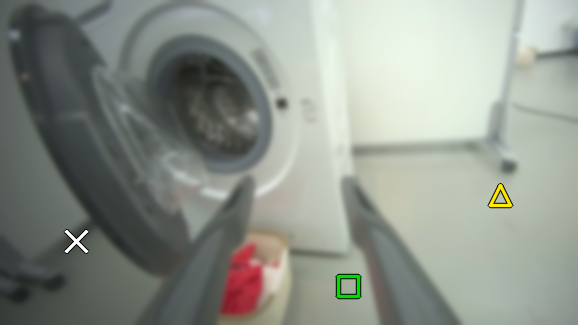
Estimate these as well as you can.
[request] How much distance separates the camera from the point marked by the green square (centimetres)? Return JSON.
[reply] {"estimate_cm": 58.8}
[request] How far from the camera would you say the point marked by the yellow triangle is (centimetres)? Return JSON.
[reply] {"estimate_cm": 72.4}
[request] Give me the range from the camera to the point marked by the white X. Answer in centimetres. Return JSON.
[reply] {"estimate_cm": 109.7}
